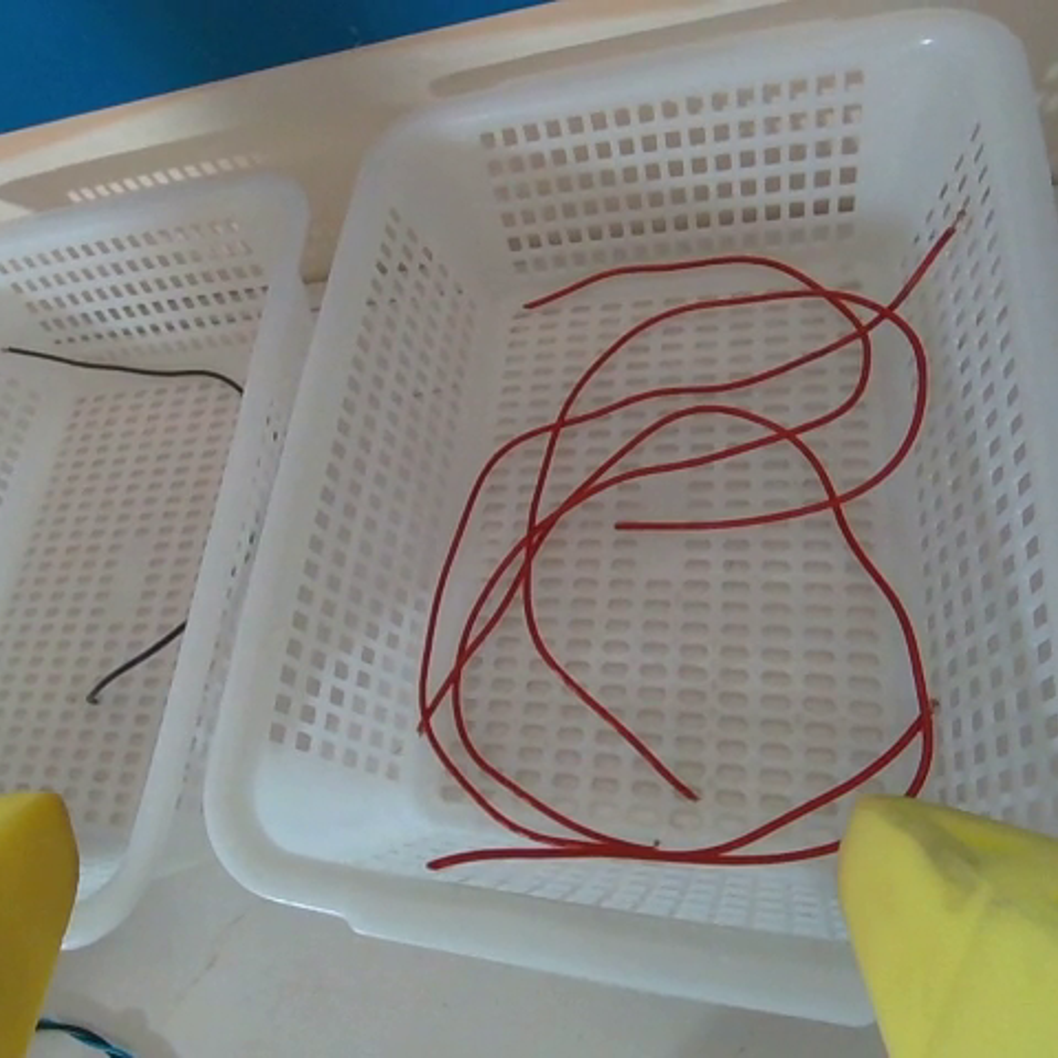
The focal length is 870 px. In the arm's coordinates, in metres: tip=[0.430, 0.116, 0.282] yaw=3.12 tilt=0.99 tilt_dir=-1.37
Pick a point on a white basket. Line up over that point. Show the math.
White basket: at (825, 148)
Where the gripper would land: (644, 927)
Offset right in the image ≈ 0.103 m
Offset up in the image ≈ 0.307 m
Image right, in the arm's axes = (cos(yaw), sin(yaw)) = (cos(3.12), sin(3.12)) = (-1.000, 0.022)
Image up, in the arm's axes = (-sin(yaw), cos(yaw)) = (-0.022, -1.000)
Move = offset right × image right + offset up × image up = 0.103 × (-1.000, 0.022) + 0.307 × (-0.022, -1.000) = (-0.110, -0.305) m
New position = tip + move = (0.430, 0.116) + (-0.110, -0.305) = (0.320, -0.189) m
Length of the move = √((-0.110)² + (-0.305)²) = 0.324 m
Lined up before moving (within 0.02 m)? 0.324 ≥ 0.02, so no
